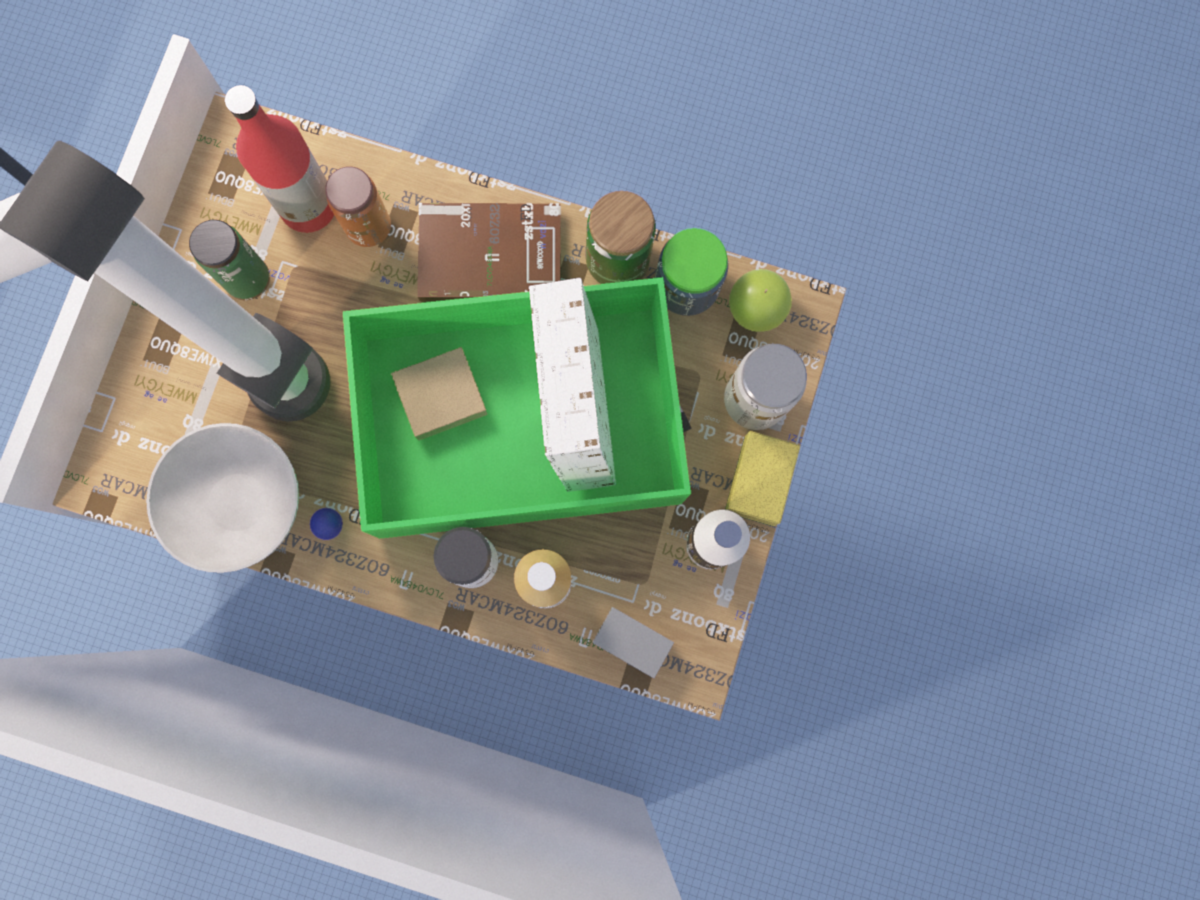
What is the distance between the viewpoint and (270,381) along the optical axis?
1.293 metres

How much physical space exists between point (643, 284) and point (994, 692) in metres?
1.228

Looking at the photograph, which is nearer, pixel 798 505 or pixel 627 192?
pixel 627 192

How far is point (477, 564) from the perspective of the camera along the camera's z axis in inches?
50.91

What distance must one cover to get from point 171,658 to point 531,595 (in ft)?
3.116

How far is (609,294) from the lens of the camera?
1.372 meters

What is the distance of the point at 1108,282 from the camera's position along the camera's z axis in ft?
7.404

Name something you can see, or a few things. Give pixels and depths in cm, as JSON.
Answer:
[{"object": "jar", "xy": [229, 259], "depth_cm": 132.3}, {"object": "can", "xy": [465, 557], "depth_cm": 129.4}]

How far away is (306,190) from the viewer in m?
1.361

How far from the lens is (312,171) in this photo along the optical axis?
4.429 ft

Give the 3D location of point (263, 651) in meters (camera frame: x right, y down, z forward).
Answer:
(-0.626, 0.375, 2.113)

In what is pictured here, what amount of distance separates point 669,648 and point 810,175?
1.254 meters

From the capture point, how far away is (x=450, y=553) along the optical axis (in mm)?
1294

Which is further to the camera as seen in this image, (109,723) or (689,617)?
(689,617)

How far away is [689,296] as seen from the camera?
1383mm

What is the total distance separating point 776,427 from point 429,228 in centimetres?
51.2

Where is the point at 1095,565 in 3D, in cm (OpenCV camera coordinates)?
(94.7, 22.1, 217.1)

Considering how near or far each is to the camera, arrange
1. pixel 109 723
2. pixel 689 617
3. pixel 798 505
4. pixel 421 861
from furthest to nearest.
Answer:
pixel 798 505, pixel 689 617, pixel 109 723, pixel 421 861
